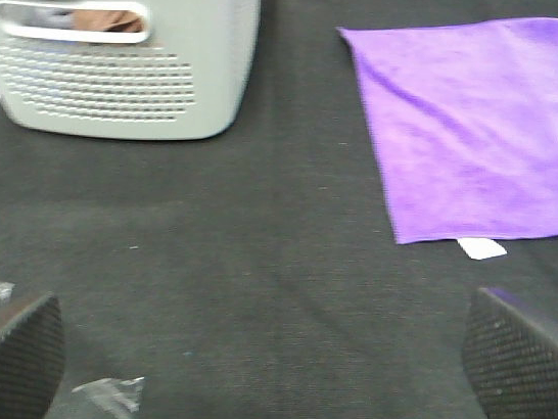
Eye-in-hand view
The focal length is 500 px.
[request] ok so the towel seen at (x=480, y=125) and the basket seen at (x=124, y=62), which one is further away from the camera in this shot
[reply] the towel
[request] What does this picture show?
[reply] A pale perforated basket with some items inside and a purple cloth with a white tag lie on a dark surface, with two dark gripper fingers at the lower edges.
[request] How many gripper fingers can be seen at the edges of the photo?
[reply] Two
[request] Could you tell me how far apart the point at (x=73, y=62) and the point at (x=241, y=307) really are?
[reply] 24.5 centimeters
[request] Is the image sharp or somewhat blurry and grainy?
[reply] Somewhat blurry and grainy
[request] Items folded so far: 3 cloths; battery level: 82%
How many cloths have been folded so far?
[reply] 3 cloths
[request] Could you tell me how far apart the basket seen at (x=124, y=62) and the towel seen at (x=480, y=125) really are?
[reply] 35.8 centimeters
